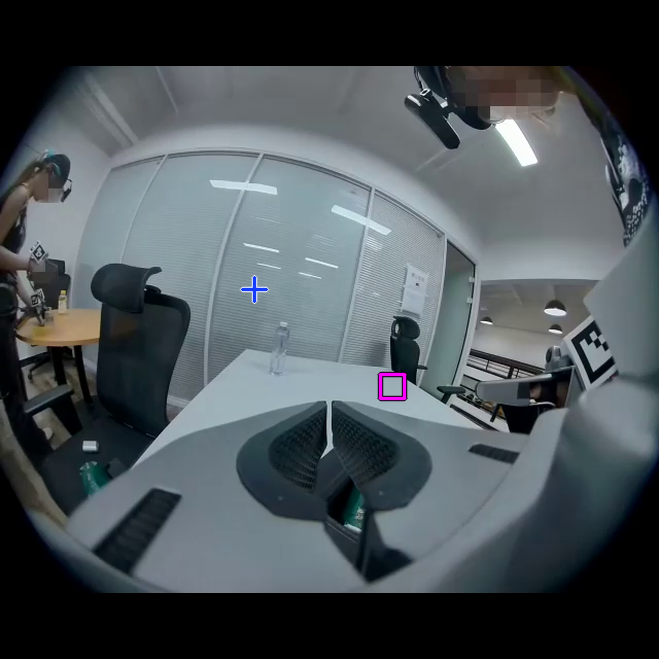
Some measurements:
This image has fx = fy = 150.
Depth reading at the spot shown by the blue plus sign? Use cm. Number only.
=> 106.5
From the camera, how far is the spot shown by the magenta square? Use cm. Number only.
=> 75.2
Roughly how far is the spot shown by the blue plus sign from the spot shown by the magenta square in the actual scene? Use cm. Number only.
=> 110.3
